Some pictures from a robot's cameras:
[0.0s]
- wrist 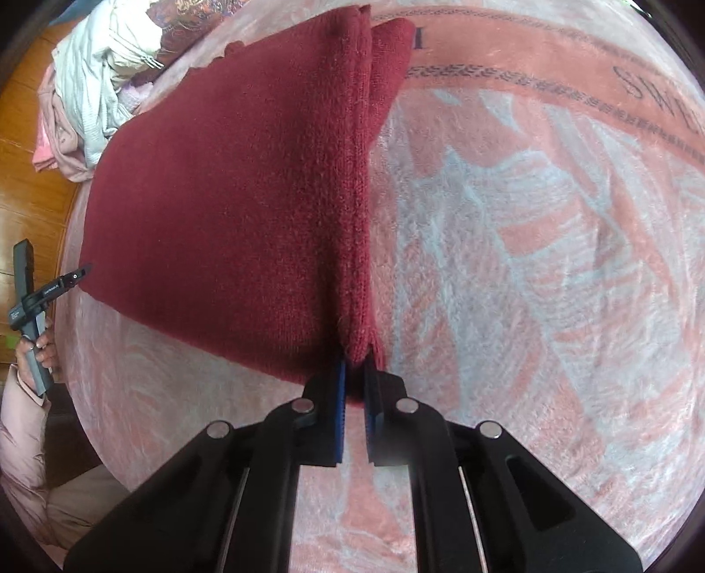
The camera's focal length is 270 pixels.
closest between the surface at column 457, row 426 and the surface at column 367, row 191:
the surface at column 457, row 426
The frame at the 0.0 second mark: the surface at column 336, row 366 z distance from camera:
4 in
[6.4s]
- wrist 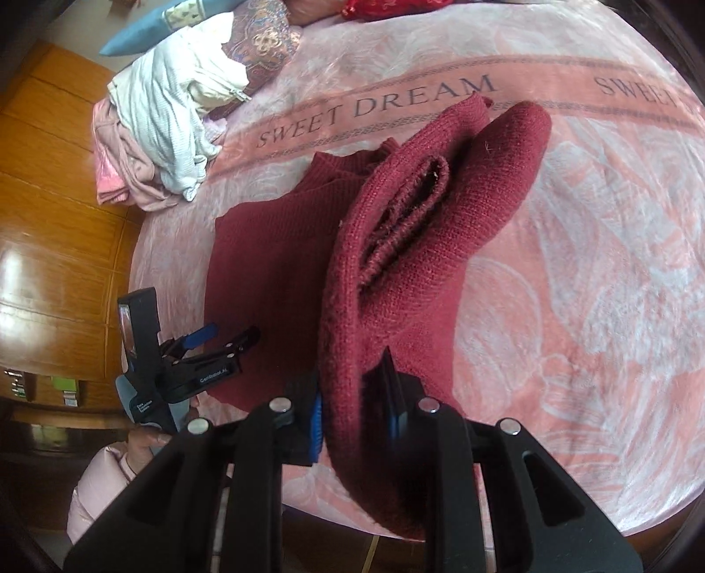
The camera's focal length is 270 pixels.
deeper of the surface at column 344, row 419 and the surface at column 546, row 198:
the surface at column 546, row 198
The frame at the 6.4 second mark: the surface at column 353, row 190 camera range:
11 in
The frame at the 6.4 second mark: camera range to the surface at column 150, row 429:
7 in
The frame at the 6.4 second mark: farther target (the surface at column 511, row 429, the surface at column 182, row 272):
the surface at column 182, row 272
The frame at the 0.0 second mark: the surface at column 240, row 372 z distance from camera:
6 in
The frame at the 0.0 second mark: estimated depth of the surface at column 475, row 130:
4 in
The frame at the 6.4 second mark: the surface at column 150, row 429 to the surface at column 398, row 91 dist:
20 in
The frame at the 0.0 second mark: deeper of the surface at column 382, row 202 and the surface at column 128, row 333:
the surface at column 128, row 333
